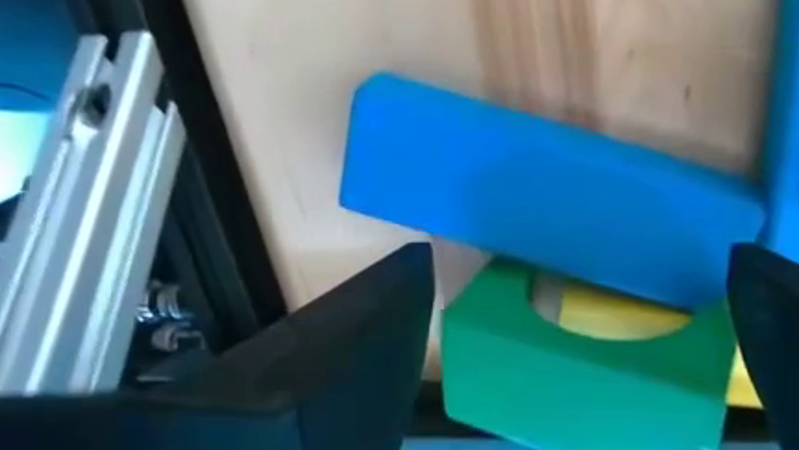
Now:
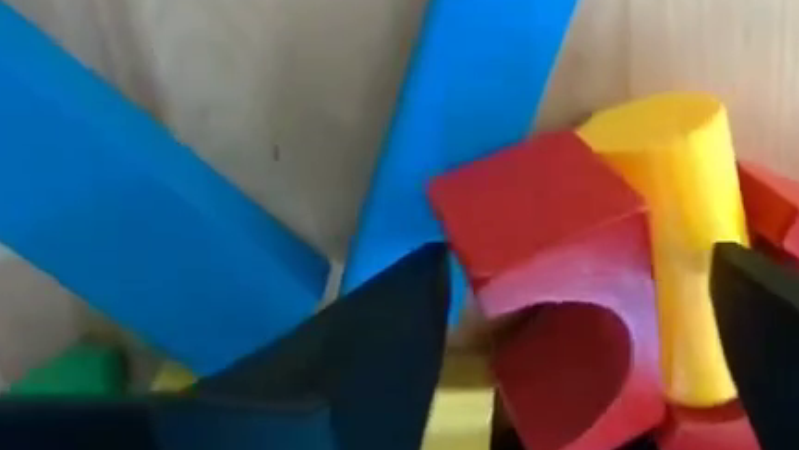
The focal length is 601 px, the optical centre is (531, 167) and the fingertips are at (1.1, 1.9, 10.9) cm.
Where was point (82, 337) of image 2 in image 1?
[490, 262]
